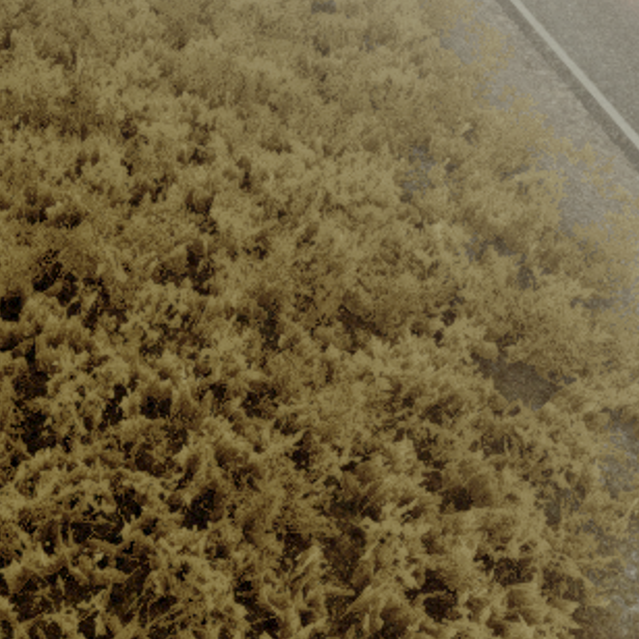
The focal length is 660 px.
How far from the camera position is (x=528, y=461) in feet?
18.8

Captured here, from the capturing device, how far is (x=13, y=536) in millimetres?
4151

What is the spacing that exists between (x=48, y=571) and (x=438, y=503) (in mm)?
2654

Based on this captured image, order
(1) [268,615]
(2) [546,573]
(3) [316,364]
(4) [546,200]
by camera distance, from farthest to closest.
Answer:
1. (4) [546,200]
2. (2) [546,573]
3. (3) [316,364]
4. (1) [268,615]

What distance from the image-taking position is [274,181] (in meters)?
6.57

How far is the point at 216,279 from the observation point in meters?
5.76

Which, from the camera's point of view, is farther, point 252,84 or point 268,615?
point 252,84

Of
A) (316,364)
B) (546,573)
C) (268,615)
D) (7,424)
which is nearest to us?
(7,424)

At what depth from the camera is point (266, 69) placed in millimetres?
7130

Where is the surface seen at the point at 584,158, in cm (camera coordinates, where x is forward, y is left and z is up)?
(876, -333, 212)

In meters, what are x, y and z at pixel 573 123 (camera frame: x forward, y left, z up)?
(9.30, -3.44, 2.75)

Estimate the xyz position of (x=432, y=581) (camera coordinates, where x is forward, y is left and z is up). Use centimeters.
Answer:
(516, -75, -179)

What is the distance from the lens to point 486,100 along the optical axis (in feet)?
29.0

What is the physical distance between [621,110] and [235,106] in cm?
569

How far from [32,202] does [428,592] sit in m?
4.50

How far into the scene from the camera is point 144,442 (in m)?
4.95

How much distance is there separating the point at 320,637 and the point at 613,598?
7.31 feet

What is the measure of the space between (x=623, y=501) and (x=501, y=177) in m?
3.49

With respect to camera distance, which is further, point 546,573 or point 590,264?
point 590,264

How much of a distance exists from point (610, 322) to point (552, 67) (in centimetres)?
525

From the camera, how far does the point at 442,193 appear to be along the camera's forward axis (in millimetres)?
7403

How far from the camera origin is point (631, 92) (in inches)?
393
